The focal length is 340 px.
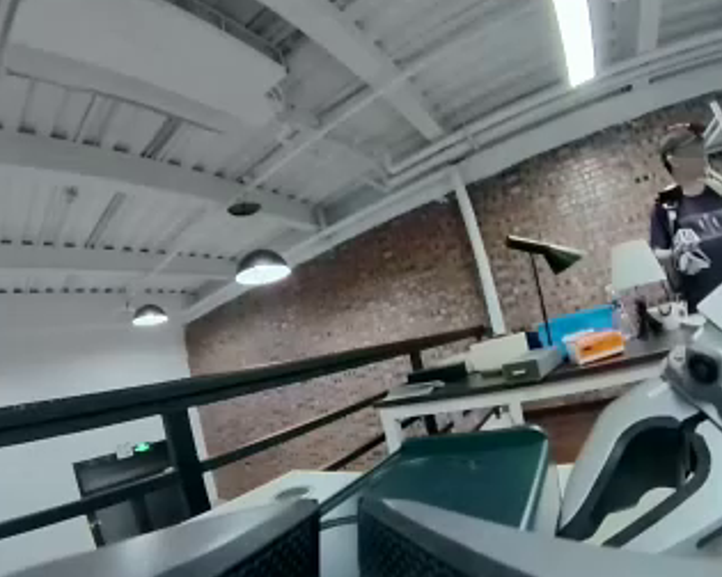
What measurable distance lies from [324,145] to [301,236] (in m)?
1.844

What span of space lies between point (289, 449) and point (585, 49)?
4871 millimetres

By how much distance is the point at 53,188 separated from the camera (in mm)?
2377

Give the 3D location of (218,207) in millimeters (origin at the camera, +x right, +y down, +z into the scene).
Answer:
(-1393, -830, 3258)

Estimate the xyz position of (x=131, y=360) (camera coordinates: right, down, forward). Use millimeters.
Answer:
(-3656, 1091, 4777)

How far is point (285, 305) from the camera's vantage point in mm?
4586

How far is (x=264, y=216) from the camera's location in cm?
364.7

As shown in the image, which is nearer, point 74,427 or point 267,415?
point 74,427

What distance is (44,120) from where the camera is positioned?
1.757m

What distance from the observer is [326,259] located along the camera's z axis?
4288mm

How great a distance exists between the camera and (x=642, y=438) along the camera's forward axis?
0.165m

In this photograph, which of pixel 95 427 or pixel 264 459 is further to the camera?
pixel 264 459

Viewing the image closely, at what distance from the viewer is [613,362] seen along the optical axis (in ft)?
2.887

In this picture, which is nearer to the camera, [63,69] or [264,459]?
[63,69]

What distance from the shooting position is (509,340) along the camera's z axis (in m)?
1.313

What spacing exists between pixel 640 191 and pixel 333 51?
2701 mm

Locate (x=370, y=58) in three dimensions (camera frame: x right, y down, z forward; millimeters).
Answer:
(73, -1481, 2047)

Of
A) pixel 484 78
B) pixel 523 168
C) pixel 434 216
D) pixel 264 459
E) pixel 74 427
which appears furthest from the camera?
pixel 264 459

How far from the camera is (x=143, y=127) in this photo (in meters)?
2.251

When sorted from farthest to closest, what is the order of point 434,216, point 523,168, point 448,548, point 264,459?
point 264,459, point 434,216, point 523,168, point 448,548

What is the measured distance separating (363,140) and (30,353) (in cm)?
514.8

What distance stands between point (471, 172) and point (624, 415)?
3518 mm

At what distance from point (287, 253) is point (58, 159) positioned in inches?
112.49
